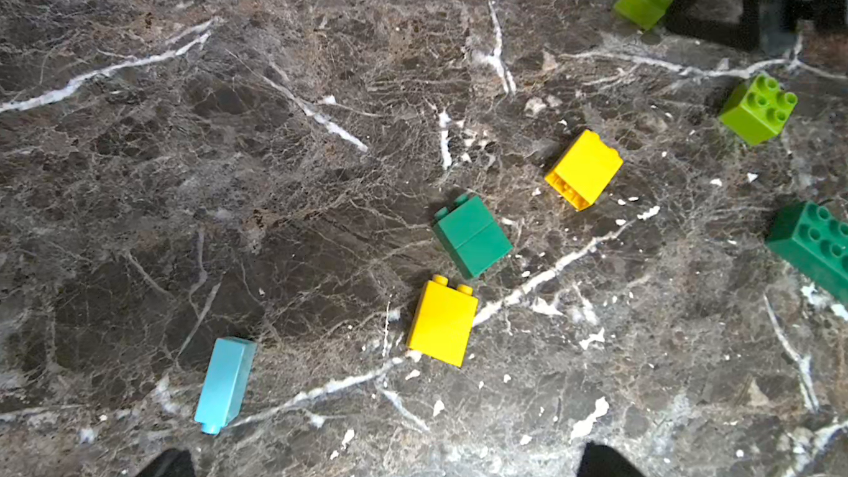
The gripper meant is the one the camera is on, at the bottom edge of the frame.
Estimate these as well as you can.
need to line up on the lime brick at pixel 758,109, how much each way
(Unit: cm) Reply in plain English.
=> Slide 26.0 cm right and 2.6 cm up.
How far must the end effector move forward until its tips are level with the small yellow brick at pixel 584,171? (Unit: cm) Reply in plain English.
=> That'd be 19.4 cm.
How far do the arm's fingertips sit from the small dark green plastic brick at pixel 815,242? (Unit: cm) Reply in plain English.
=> 33.2 cm in a straight line.
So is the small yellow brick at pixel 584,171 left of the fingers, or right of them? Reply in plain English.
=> right
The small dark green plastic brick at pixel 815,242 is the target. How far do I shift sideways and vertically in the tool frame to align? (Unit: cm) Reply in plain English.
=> Go 28.1 cm right and 4.2 cm down.
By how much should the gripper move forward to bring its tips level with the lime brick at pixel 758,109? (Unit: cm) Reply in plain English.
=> 22.8 cm along the approach axis.
